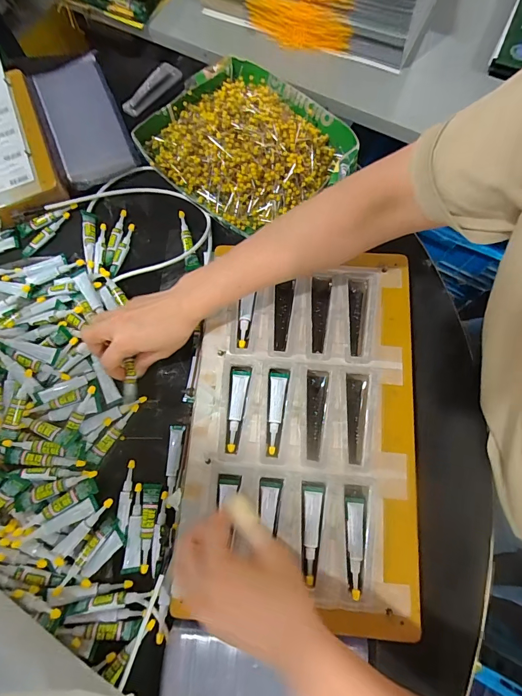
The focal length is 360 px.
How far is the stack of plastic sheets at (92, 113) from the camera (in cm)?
51.9
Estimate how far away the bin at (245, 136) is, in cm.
49.2
